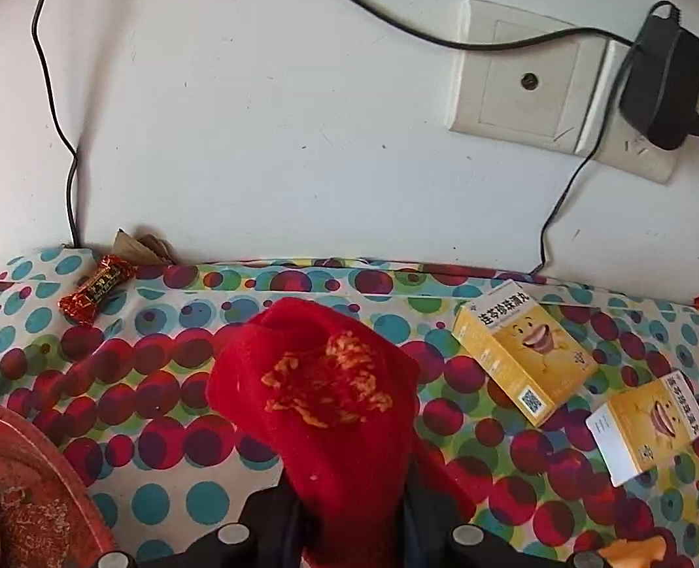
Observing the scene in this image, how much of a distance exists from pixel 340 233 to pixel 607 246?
0.213 meters

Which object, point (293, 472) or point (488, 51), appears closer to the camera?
point (293, 472)

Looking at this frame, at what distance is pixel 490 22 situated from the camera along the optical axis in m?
0.171

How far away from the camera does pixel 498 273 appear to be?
303 millimetres

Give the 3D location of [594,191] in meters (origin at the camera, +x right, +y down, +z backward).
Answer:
(0.173, -0.073, -0.244)

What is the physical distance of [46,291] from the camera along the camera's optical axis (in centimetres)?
25.4

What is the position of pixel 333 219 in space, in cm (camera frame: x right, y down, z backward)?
(-1.2, -4.6, -28.4)

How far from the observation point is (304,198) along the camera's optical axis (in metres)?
0.272

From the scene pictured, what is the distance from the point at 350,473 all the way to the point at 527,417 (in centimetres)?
18.1

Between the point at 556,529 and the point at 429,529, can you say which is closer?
the point at 429,529

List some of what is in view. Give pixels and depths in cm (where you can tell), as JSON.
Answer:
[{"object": "red sock", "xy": [316, 395], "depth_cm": 9.7}, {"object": "red tray", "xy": [49, 474]}, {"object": "dotted cloth", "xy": [146, 421], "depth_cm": 21.1}]

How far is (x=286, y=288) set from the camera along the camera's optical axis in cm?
28.8

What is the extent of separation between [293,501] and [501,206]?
0.796 ft

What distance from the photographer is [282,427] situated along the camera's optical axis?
9.0cm

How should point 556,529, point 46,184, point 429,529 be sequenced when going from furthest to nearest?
1. point 46,184
2. point 556,529
3. point 429,529

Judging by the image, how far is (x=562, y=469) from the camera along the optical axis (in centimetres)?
19.7

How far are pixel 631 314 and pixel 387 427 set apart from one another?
0.303 metres

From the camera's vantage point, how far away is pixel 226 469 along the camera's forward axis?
195 mm
